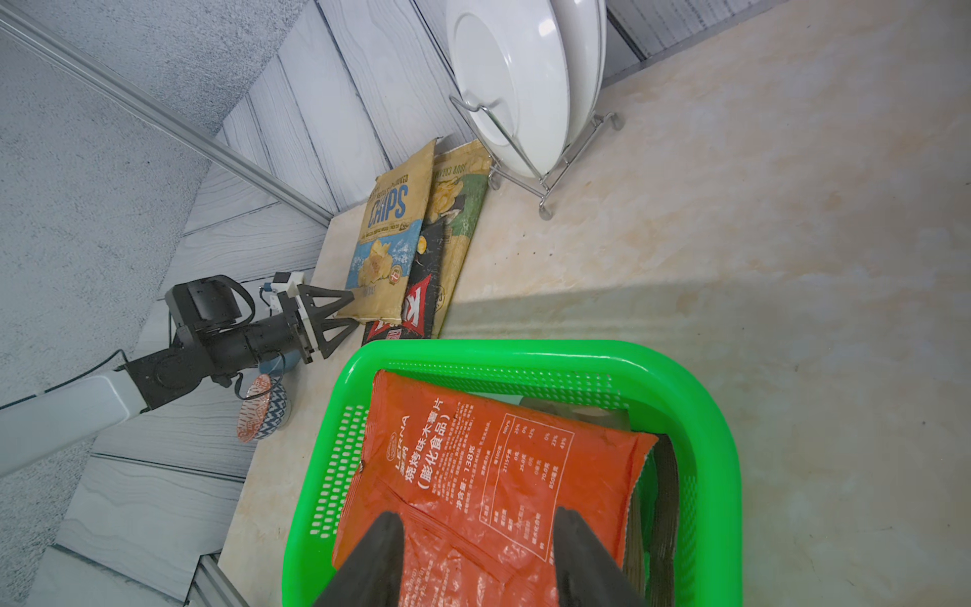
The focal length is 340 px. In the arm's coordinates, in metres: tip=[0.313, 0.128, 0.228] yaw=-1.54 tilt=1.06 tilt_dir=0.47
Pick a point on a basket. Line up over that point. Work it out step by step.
Basket: at (605, 374)
Spot straight below the gripper: (617, 511)
Error right in the picture: about 0.002 m
Error up in the picture: about 0.072 m
Picture right, in the arm's axes = (cos(yaw), sin(yaw)) = (cos(-1.54), sin(-1.54)) = (0.031, -1.000)
Picture up, in the arm's axes = (-sin(yaw), cos(yaw)) = (1.000, 0.031)
Move = error right * picture right + error up * picture up = 0.002 * (0.031, -1.000) + 0.072 * (1.000, 0.031) = (0.072, 0.000) m
Goal = tip + move = (0.313, 0.128) + (0.072, 0.000) = (0.385, 0.128) m
Length of the move = sqrt(0.072^2 + 0.000^2) = 0.072 m
Already lined up (within 0.02 m)? 0.072 >= 0.02, so no
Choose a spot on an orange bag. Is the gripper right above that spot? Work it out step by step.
Orange bag: at (473, 464)
Spot straight below the gripper: (617, 511)
Error right in the picture: about -0.101 m
Error up in the picture: about 0.026 m
Picture right, in the arm's axes = (cos(yaw), sin(yaw)) = (cos(-1.54), sin(-1.54)) = (0.031, -1.000)
Picture up, in the arm's axes = (-sin(yaw), cos(yaw)) = (1.000, 0.031)
Move = error right * picture right + error up * picture up = -0.101 * (0.031, -1.000) + 0.026 * (1.000, 0.031) = (0.023, 0.102) m
Goal = tip + move = (0.313, 0.128) + (0.023, 0.102) = (0.336, 0.230) m
Length of the move = sqrt(0.023^2 + 0.102^2) = 0.105 m
Lined up (within 0.02 m)? 0.105 >= 0.02, so no
